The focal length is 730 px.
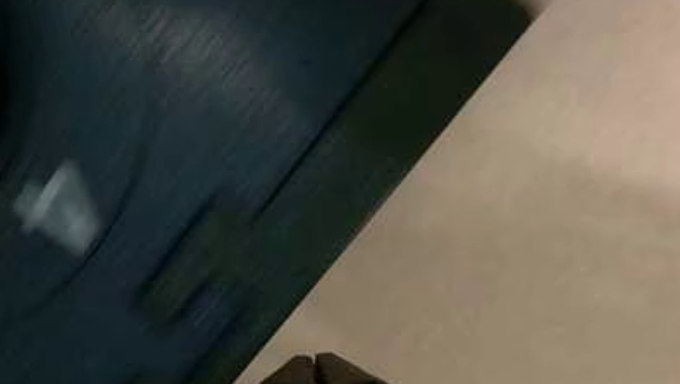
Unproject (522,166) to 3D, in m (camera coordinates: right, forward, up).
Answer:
(0.041, 0.173, 0.006)

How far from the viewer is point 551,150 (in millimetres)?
173

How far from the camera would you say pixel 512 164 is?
173 mm

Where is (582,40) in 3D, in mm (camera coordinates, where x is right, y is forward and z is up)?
(52, 167, 32)

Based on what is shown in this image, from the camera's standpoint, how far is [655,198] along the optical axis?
0.176 meters

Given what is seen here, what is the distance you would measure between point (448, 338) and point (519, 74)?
0.065 metres

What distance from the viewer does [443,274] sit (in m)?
0.180

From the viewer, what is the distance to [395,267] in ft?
0.587

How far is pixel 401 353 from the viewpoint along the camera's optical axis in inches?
7.28

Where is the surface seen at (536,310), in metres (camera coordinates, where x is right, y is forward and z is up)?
(0.047, 0.183, -0.029)

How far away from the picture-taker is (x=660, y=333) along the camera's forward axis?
18.5 centimetres

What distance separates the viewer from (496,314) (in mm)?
183

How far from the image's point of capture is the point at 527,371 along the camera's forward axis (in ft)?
0.612
